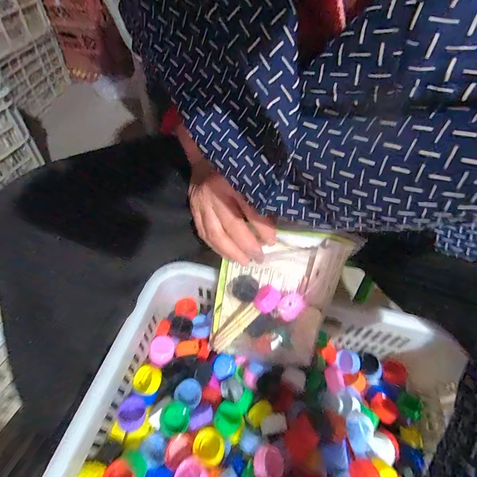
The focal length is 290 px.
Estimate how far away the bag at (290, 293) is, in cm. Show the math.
Edges: (211, 348), (359, 237)
Actual span ≈ 22.6 cm
Span in pixels = √((359 − 211)² + (348 − 237)²) = 185 px
Distance from the camera = focal length × actual span ÷ span in pixels = 290 × 22.6 ÷ 185 = 35.4 cm
